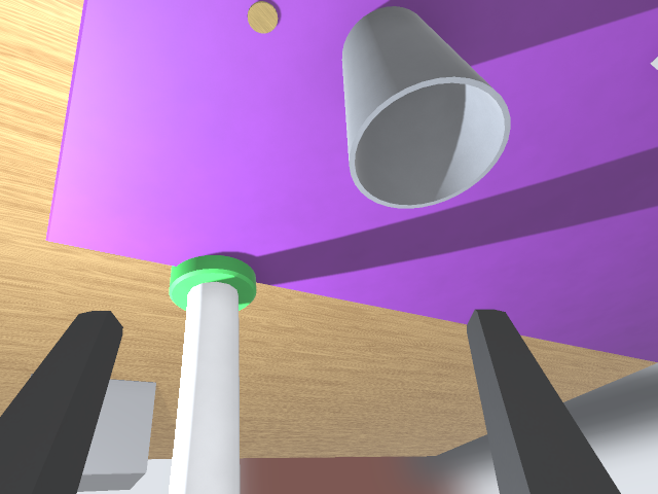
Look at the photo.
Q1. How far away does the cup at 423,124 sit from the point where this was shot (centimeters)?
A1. 28.7

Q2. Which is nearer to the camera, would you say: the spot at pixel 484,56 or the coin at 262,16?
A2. coin at 262,16

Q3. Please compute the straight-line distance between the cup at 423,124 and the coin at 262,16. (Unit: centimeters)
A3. 12.1

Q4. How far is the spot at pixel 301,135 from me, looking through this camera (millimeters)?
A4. 335

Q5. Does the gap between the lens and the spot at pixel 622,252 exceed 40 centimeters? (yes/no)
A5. Yes

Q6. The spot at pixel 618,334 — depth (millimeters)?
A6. 769

